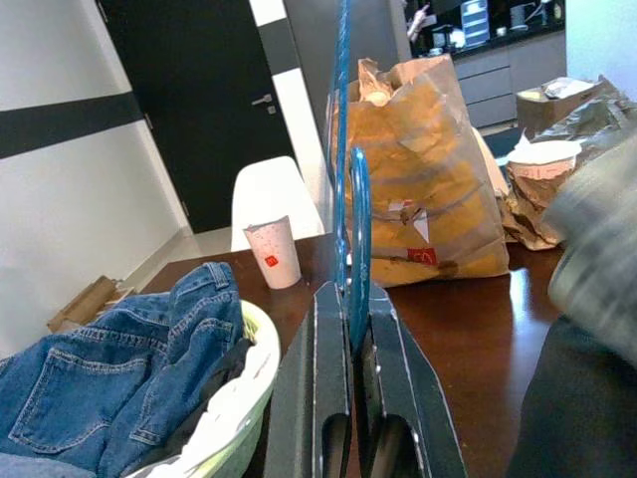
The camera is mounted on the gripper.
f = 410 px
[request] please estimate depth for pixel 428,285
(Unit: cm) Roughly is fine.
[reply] 55 cm
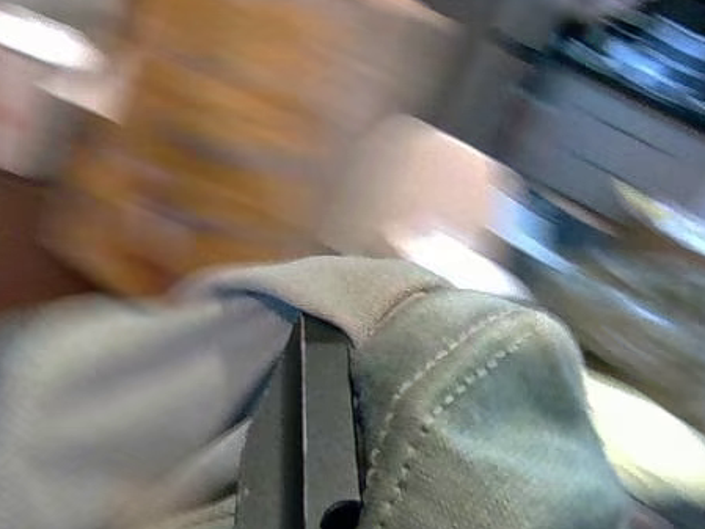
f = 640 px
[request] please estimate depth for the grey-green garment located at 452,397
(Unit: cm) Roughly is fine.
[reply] 8 cm
